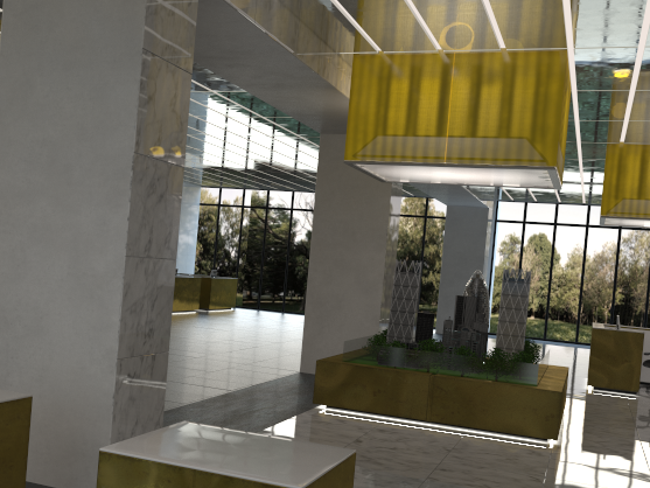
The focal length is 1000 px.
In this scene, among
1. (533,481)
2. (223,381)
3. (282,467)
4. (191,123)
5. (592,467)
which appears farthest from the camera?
(191,123)

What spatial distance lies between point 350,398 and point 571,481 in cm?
431

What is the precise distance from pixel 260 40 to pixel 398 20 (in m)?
2.11

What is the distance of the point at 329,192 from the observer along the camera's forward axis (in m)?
23.2

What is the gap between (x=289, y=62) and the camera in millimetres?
15205

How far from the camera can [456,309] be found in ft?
67.7

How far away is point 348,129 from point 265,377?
6.44 meters

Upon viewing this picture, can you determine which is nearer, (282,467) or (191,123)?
(282,467)

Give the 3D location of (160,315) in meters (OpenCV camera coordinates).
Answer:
(-1.68, 0.75, 10.47)

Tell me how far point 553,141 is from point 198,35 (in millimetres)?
5827

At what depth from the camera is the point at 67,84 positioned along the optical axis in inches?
382

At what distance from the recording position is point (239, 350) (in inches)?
1057

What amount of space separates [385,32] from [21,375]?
8248mm

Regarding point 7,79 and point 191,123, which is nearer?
point 7,79

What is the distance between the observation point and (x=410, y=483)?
40.2 feet

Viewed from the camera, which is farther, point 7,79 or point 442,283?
point 442,283

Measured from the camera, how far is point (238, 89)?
21.0 m

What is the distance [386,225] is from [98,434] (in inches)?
553

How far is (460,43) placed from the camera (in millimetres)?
16213

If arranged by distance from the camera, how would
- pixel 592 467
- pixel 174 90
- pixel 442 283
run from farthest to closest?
pixel 442 283 → pixel 592 467 → pixel 174 90

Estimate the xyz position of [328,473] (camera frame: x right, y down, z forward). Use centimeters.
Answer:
(1, 145, 655)

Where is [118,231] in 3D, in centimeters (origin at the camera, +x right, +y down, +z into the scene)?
(-193, -12, 951)

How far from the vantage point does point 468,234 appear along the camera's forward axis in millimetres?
44962
